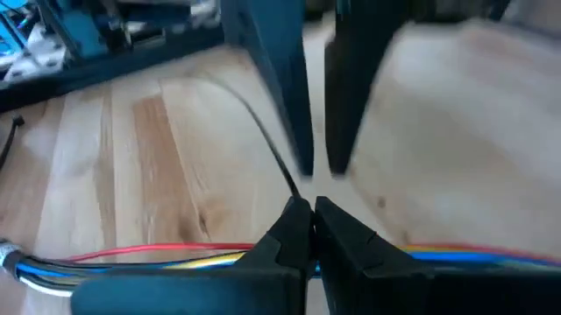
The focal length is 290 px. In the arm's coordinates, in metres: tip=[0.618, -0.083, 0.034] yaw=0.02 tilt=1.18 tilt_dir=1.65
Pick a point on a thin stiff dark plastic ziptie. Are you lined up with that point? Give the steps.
Thin stiff dark plastic ziptie: at (18, 122)
Spot straight below the gripper: (315, 256)
Error right in the picture ≈ -0.252 m
Error up in the picture ≈ 0.141 m
Picture right, in the arm's axes = (cos(yaw), sin(yaw)) = (cos(0.02), sin(0.02)) = (1.000, 0.020)
Picture up, in the arm's axes = (-sin(yaw), cos(yaw)) = (-0.020, 1.000)
Move = error right * picture right + error up * picture up = -0.252 * (1.000, 0.020) + 0.141 * (-0.020, 1.000) = (-0.255, 0.136) m
New position = tip + move = (0.618, -0.083) + (-0.255, 0.136) = (0.363, 0.053) m
Length of the move = sqrt((-0.255)^2 + 0.136^2) = 0.289 m
Lined up (within 0.02 m)? 0.289 >= 0.02, so no
